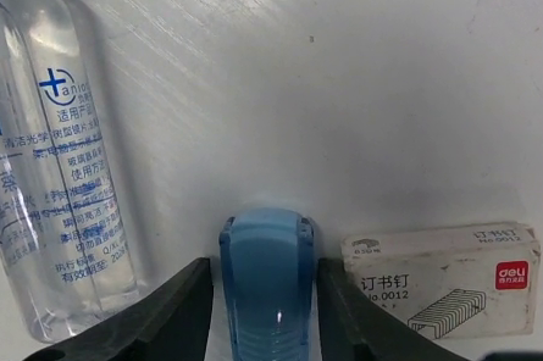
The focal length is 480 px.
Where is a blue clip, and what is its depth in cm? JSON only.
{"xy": [266, 328], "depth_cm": 14.0}
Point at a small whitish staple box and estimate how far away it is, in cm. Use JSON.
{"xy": [448, 282], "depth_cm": 13.1}
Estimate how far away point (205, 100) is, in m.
0.13
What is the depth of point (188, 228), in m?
0.14
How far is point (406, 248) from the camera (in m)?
0.13
